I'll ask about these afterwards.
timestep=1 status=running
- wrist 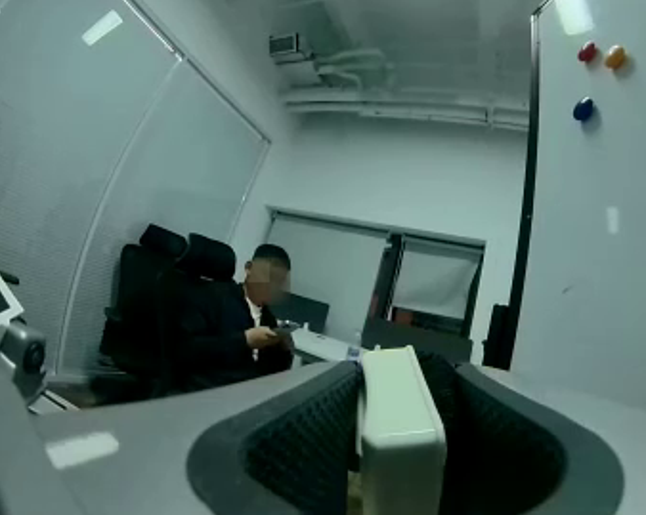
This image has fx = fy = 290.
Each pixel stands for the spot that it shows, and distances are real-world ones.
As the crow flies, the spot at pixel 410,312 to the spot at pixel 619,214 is 2.32 m.
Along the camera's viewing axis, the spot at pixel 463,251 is 2.22 m out.
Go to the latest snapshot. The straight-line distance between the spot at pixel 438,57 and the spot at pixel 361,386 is 2.86 m.
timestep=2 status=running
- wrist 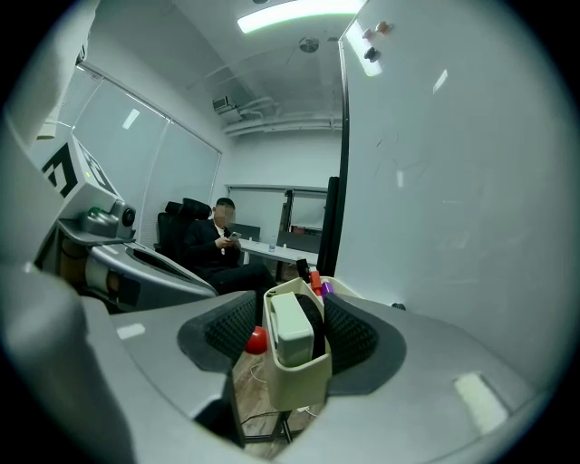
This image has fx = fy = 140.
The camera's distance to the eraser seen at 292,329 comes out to 0.08 m.
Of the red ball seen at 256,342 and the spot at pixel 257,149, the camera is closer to the red ball seen at 256,342.
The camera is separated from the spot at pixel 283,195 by 2.35 m.
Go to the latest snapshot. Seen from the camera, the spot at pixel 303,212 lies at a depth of 2.37 m.
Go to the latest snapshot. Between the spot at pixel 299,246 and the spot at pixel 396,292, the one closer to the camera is the spot at pixel 396,292.
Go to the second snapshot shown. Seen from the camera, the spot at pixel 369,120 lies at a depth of 0.15 m.
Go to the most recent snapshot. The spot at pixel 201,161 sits 1.97 m from the camera.
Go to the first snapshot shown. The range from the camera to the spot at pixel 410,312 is 2.37 m.
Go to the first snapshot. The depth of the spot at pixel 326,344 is 2.04 m.
